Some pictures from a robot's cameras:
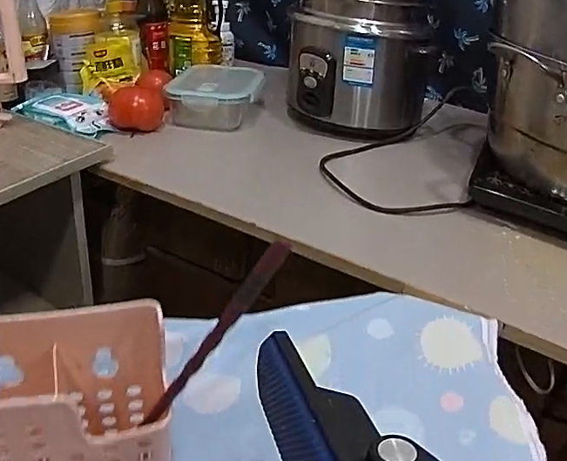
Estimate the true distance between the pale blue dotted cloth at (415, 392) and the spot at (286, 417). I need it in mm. 357
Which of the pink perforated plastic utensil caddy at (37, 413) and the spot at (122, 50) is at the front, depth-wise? pink perforated plastic utensil caddy at (37, 413)
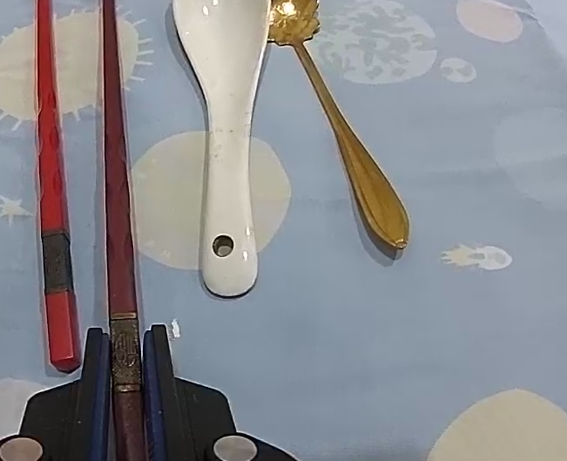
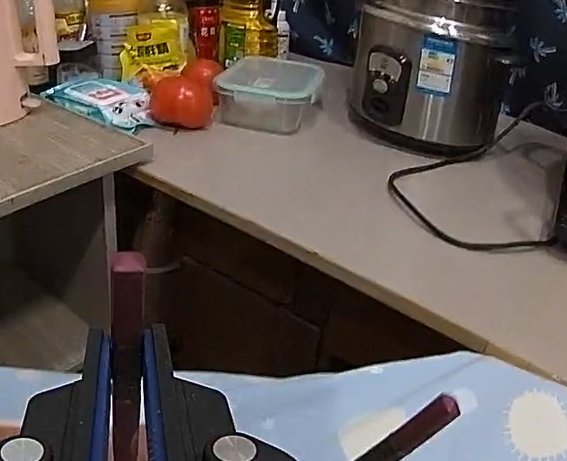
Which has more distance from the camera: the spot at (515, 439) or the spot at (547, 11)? spot at (547, 11)
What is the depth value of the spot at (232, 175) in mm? 660
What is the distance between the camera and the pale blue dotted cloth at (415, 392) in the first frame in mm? 428
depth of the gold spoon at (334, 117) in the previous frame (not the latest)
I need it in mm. 175
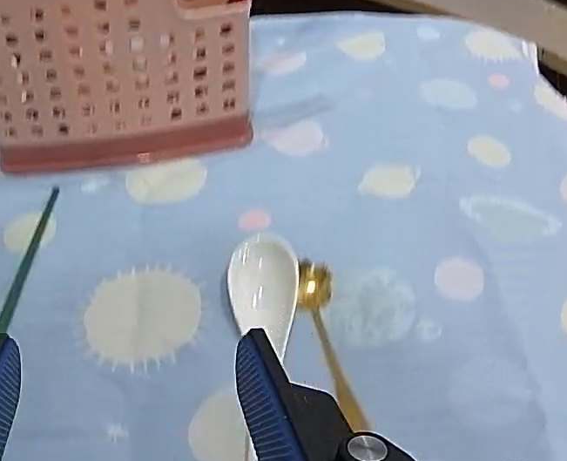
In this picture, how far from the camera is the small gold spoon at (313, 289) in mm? 285
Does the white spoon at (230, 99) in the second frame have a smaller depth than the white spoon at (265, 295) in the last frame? Yes.
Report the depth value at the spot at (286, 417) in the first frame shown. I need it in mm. 103
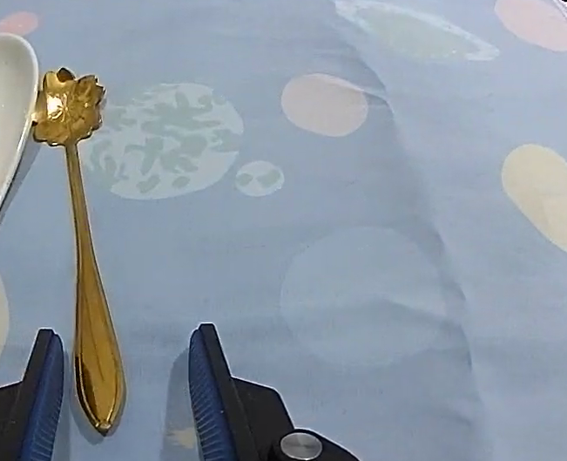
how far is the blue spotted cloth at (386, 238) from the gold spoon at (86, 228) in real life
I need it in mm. 85
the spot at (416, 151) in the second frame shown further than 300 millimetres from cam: No.
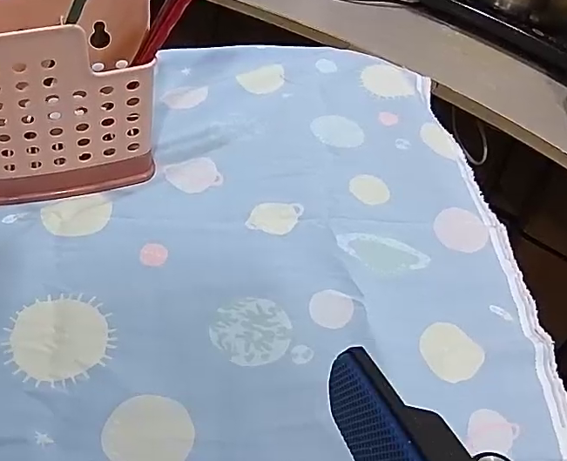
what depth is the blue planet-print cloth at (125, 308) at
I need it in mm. 335
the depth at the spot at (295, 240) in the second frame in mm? 151
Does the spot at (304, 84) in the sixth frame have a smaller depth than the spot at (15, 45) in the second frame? No.
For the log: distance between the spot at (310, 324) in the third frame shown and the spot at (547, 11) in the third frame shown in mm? 684
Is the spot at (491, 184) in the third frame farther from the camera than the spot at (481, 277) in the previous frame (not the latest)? Yes.
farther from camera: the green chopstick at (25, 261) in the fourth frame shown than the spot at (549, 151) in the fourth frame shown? No.
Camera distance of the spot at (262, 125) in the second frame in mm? 173
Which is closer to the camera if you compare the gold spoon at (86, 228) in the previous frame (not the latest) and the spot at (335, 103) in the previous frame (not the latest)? gold spoon at (86, 228) in the previous frame (not the latest)
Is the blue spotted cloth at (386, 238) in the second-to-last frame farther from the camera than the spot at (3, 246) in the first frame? No.
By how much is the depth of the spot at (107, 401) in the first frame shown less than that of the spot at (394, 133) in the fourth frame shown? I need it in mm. 72
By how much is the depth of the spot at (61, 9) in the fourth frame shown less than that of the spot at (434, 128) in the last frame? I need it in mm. 240
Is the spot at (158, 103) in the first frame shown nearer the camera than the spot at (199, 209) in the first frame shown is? No.
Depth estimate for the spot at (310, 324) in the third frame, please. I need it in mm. 749
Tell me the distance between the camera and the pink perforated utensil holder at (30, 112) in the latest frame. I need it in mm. 333
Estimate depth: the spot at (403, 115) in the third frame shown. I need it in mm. 753
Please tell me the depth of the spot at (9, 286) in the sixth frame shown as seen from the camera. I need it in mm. 326
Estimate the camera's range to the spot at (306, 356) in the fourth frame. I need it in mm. 264
